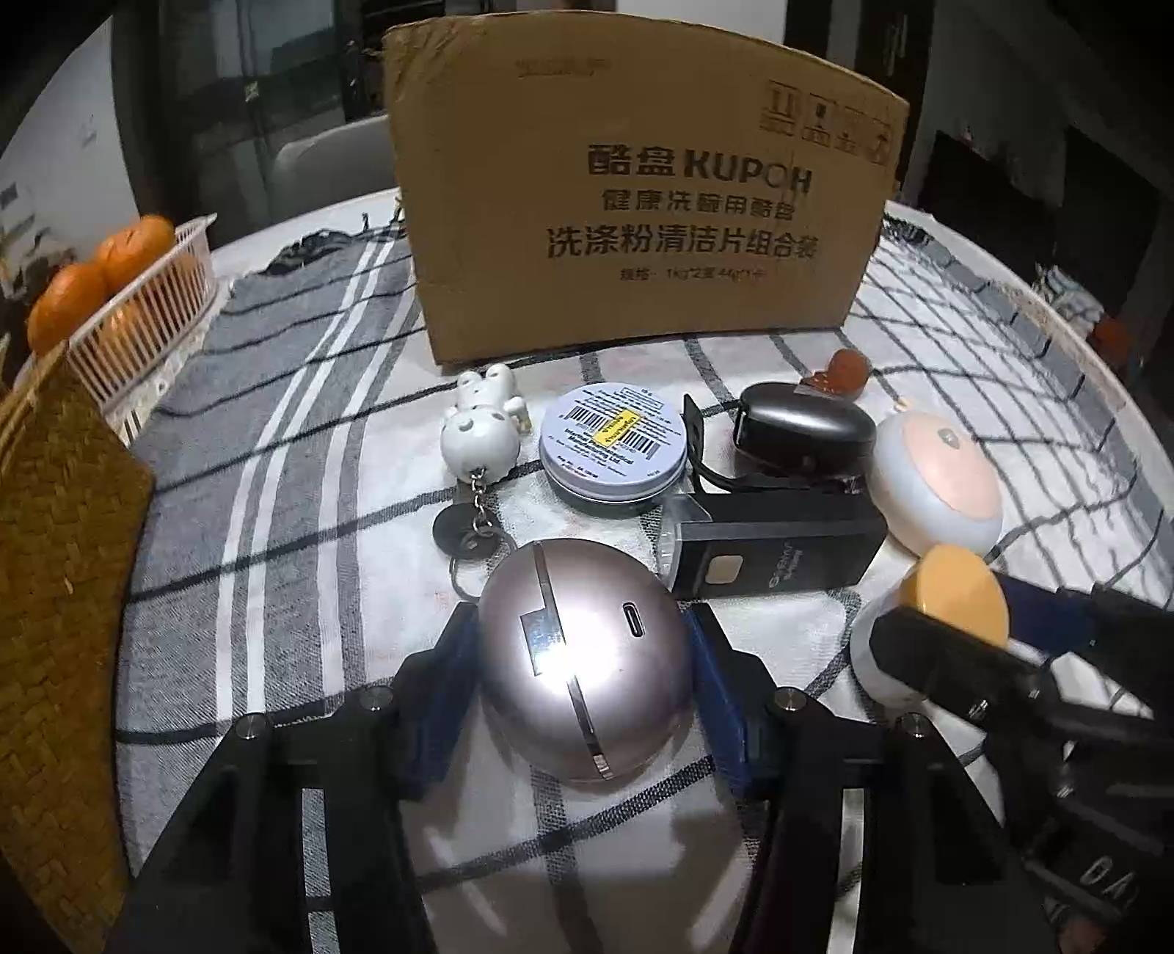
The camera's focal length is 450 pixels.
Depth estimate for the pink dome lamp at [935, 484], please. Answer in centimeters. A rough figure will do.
12 cm
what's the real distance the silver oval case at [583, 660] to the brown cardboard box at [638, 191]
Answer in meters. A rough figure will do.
0.16 m
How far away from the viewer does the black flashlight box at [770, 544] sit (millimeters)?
112 mm
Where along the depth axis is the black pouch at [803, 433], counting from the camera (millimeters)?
128 mm
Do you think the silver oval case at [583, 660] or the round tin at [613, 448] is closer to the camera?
the silver oval case
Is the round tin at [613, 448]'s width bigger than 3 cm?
yes
